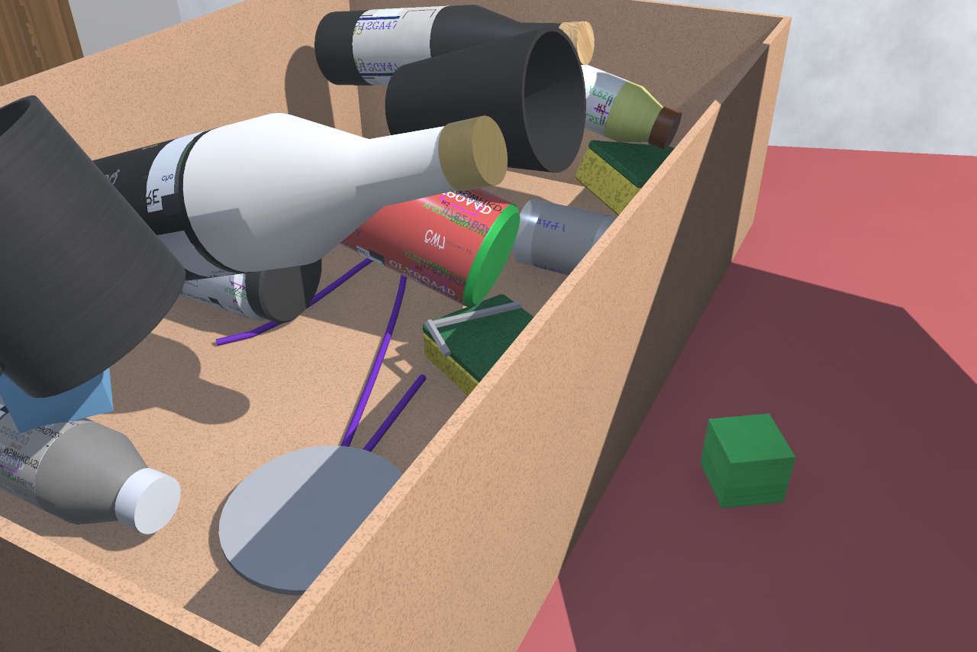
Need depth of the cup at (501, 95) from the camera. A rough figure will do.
approximately 50 cm
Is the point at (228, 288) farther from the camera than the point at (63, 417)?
yes
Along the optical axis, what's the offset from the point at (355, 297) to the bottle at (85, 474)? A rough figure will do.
approximately -21 cm
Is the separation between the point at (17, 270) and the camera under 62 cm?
yes
